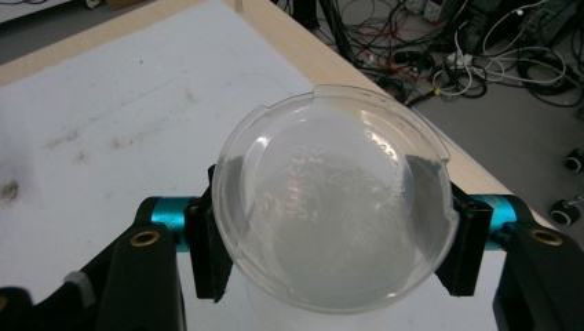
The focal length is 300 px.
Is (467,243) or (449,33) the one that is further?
(449,33)

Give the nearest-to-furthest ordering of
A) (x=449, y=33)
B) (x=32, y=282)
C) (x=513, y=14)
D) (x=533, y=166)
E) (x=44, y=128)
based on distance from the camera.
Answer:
(x=32, y=282) → (x=44, y=128) → (x=533, y=166) → (x=513, y=14) → (x=449, y=33)

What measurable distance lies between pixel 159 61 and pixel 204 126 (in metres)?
0.138

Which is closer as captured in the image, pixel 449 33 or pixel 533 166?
pixel 533 166

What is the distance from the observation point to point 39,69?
1.397 ft

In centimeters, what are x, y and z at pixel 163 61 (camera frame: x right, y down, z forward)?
(-17.1, -13.8, 39.6)

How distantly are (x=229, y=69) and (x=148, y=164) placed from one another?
0.156m

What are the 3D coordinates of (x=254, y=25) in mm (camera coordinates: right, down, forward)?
(-57, -210, 450)

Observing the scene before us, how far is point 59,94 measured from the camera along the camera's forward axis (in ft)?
1.231

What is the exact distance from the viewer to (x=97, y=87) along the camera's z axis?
0.378 m

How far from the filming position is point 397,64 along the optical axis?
128.2cm

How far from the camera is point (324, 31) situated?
1.435 metres

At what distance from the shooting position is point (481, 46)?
48.20 inches

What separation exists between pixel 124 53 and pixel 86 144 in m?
0.152

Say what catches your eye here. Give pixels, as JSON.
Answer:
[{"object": "top cup", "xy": [331, 200]}]

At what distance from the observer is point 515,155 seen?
1056 millimetres

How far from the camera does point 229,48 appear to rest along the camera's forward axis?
0.400m

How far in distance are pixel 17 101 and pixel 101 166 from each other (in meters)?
0.175
